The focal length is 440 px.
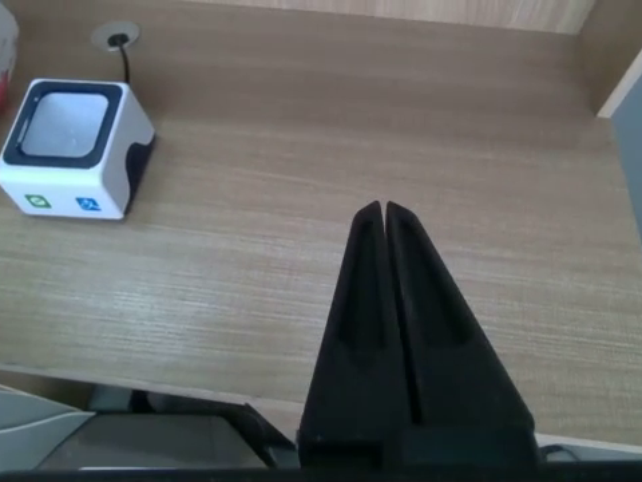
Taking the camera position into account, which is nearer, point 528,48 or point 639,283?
point 639,283

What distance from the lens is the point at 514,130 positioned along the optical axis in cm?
44.8

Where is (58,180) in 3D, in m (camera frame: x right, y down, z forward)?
(-0.215, -0.050, 0.369)

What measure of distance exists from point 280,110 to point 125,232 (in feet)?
0.653

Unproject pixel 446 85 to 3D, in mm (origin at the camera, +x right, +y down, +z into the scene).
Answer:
(141, -176, 486)

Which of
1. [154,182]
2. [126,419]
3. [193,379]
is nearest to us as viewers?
[193,379]

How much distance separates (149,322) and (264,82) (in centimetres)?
28.8

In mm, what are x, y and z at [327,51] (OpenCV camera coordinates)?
(8, -225, 518)

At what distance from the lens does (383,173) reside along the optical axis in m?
0.424

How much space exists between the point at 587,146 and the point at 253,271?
358 millimetres

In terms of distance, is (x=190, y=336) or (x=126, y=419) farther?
(x=126, y=419)

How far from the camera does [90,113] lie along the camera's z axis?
0.392 m

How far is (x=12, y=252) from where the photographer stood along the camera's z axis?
39.0cm

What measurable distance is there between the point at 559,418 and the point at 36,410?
1.096 meters

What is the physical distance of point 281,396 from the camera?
0.323 m

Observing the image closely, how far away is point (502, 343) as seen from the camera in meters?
0.339

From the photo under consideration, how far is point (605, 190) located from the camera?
40.7 centimetres

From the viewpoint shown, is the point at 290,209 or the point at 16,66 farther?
the point at 16,66

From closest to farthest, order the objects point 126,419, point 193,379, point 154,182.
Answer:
point 193,379 < point 154,182 < point 126,419

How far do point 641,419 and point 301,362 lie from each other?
0.255m

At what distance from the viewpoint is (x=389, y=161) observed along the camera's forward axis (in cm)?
43.2

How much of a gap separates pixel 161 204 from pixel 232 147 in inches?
3.52

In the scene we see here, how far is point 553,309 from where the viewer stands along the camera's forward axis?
351 millimetres
